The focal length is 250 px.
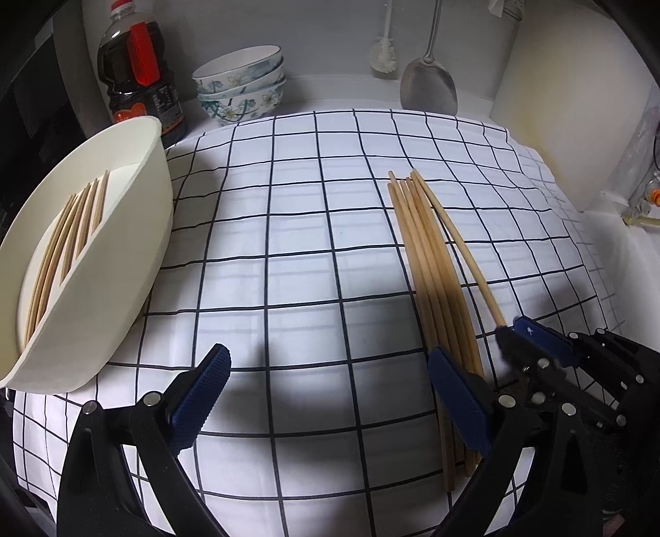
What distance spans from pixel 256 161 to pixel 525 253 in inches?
11.07

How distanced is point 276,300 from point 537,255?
0.791ft

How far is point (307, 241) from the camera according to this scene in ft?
0.605

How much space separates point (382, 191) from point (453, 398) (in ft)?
0.592

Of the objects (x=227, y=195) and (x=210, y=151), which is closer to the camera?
(x=227, y=195)

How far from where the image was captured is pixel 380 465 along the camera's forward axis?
0.109 m

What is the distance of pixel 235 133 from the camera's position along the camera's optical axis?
0.801ft

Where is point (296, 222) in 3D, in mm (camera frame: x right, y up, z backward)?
(-26, 41, -193)

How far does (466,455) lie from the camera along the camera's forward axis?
106 mm

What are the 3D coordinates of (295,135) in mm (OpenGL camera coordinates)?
(-38, 154, -246)

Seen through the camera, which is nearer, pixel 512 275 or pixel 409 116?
pixel 512 275

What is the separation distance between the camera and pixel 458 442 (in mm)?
112

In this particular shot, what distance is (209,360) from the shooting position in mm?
92

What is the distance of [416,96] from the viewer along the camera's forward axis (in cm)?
26.7

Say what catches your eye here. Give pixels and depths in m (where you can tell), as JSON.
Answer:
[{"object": "pale board", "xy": [569, 103]}, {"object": "checked cloth", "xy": [288, 231], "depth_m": 0.189}, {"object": "metal spatula", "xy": [429, 89], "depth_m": 0.257}, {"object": "dark sauce bottle", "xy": [136, 70]}, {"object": "cream oval basket", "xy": [123, 264], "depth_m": 0.110}, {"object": "brush", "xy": [386, 53]}]

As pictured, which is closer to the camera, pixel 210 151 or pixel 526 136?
pixel 210 151

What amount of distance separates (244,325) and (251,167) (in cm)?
16.2

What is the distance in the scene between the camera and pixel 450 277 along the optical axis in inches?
6.54
